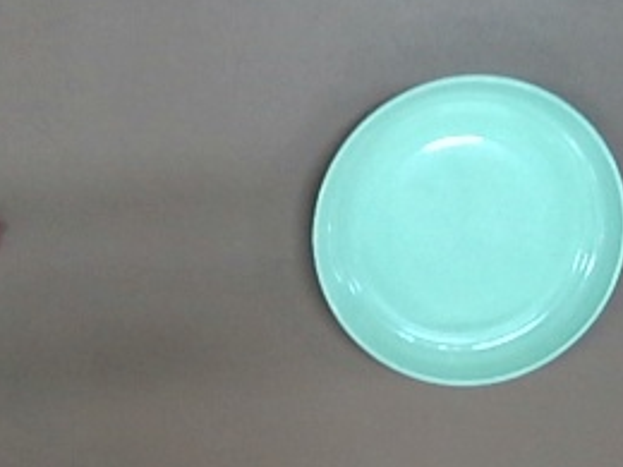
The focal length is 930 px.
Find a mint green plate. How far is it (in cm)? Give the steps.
Position in the image: (470, 214)
Opposite edges: (470, 77), (470, 384)
Size in the image = 384 − 77 = 307 px
True size ≈ 19.7 cm
Depth = focal length × true size / size in the image = 930 × 19.7 / 307 = 59.7 cm
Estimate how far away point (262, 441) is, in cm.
64.4
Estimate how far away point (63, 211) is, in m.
0.611
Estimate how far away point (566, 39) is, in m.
0.581
